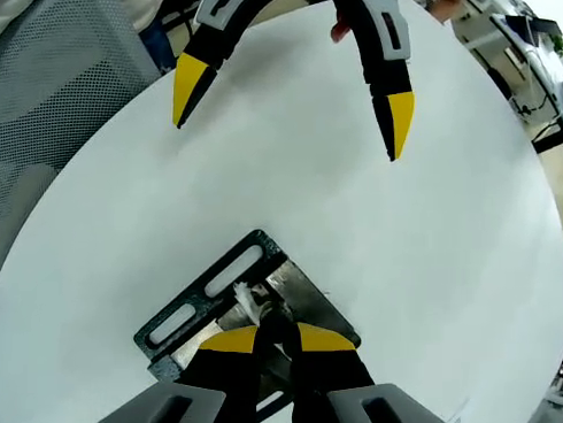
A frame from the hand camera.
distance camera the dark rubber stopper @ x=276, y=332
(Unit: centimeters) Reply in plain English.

The estimated depth of the dark rubber stopper @ x=276, y=332 from the camera is 12 centimeters.

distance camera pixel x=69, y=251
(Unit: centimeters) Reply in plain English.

The estimated depth of pixel x=69, y=251 from the camera is 17 centimeters.

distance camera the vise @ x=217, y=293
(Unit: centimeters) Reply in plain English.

The estimated depth of the vise @ x=217, y=293 from the camera is 18 centimeters.

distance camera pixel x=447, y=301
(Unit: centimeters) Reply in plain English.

The estimated depth of pixel x=447, y=301 from the camera is 21 centimeters.

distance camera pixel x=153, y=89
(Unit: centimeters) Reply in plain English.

The estimated depth of pixel x=153, y=89 from the camera is 20 centimeters.

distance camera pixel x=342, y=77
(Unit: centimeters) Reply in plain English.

The estimated depth of pixel x=342, y=77 from the camera is 23 centimeters.

